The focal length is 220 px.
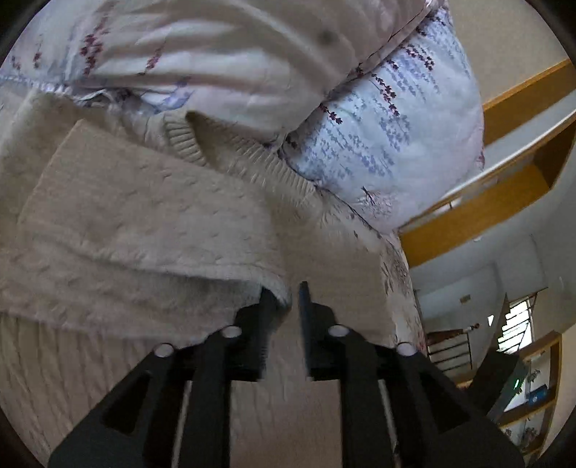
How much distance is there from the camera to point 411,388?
0.05 metres

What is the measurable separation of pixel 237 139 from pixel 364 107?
17.5 centimetres

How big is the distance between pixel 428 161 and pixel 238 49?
346 millimetres

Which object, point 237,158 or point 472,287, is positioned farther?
point 472,287

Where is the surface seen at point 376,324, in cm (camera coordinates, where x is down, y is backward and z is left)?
(14.1, -30.9, -13.9)

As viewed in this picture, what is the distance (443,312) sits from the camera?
2.45 m

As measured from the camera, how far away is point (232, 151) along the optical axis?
8.28 inches

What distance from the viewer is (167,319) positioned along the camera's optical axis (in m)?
0.11

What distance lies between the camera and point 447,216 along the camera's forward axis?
1.41m

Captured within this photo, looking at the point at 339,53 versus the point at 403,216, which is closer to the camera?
the point at 339,53

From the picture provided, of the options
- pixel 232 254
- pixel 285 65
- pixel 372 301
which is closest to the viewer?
pixel 232 254

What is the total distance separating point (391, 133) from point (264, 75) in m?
0.21

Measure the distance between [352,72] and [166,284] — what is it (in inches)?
11.89

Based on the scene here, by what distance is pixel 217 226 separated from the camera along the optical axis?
0.13m

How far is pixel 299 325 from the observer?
0.19 m

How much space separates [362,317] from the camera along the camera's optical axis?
0.28 meters

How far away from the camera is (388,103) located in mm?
247

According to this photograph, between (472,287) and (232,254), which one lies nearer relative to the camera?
(232,254)

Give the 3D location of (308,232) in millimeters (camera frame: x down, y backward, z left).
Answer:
(-2, -275, -25)

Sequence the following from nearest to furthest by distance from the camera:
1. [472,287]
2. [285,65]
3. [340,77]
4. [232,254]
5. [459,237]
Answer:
[232,254] < [285,65] < [340,77] < [459,237] < [472,287]

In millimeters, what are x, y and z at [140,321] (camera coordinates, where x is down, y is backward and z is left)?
(51, -101, 85)

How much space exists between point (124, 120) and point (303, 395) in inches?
11.03

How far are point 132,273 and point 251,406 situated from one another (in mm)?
120
